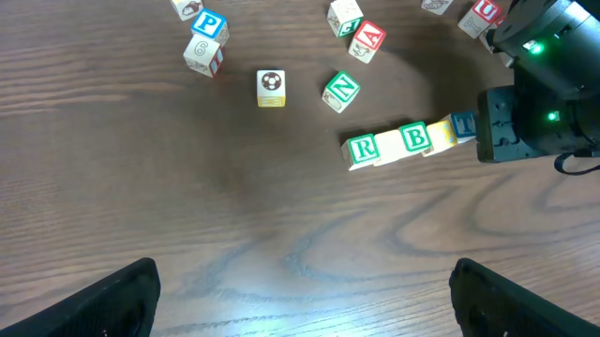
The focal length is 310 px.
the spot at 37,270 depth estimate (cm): 29.6
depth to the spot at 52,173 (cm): 31.4
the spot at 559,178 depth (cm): 37.1
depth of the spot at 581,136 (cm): 21.0
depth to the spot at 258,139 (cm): 34.2
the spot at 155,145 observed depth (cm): 33.0
